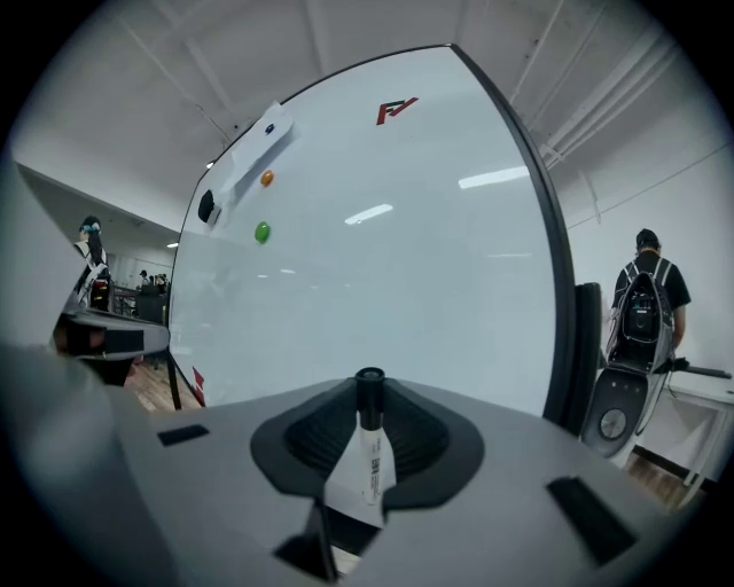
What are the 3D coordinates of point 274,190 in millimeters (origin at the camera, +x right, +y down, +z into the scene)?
(-156, -171, 241)

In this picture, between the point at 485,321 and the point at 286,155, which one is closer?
the point at 485,321

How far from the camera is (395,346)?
14.2 cm

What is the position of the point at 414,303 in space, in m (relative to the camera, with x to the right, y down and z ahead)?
(0.037, 0.008, 0.140)

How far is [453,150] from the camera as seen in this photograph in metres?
0.138

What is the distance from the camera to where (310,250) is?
19.0 centimetres

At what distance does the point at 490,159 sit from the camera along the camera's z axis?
12.3 cm

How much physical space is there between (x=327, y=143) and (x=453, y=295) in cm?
27.3

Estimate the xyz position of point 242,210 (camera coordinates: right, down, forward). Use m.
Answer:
(-0.252, -0.167, 0.281)

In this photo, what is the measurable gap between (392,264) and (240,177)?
0.378 m

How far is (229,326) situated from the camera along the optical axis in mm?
251

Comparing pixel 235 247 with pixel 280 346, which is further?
pixel 235 247

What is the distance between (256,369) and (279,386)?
0.177 ft

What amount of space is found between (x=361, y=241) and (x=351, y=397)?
0.439 ft

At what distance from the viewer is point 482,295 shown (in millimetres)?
120

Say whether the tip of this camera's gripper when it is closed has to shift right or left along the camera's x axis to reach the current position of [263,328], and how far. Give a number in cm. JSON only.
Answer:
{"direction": "left", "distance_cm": 13.6}

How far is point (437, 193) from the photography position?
14.1 cm

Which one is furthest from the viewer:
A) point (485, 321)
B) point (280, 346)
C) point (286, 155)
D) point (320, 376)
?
point (286, 155)

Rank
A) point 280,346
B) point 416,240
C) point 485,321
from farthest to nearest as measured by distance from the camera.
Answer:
point 280,346, point 416,240, point 485,321

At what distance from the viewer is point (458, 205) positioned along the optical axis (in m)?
0.133

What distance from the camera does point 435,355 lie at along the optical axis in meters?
0.128

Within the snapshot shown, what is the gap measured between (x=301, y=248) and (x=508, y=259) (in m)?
0.210

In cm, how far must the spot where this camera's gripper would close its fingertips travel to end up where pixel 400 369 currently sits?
4.7

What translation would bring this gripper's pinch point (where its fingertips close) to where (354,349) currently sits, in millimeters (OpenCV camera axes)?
(-6, -2, 49)

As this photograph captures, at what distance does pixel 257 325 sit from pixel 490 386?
27.4 cm

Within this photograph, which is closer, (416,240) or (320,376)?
(416,240)

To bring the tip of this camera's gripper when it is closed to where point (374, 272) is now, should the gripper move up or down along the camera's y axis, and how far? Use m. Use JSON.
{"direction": "up", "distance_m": 0.073}
